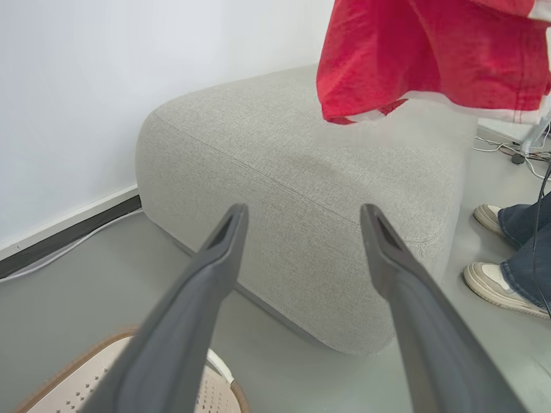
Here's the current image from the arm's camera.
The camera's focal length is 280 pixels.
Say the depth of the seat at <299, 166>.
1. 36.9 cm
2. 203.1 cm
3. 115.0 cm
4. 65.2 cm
1
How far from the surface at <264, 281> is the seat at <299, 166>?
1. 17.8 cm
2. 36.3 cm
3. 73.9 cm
1
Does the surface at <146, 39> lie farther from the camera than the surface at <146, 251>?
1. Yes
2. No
2
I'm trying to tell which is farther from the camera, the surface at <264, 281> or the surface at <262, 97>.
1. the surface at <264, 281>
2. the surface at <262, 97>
2
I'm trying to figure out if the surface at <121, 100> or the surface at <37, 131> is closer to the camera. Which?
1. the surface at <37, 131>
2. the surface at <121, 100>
1
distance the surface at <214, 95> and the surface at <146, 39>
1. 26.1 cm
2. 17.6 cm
2
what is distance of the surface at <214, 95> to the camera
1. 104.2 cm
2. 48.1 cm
2
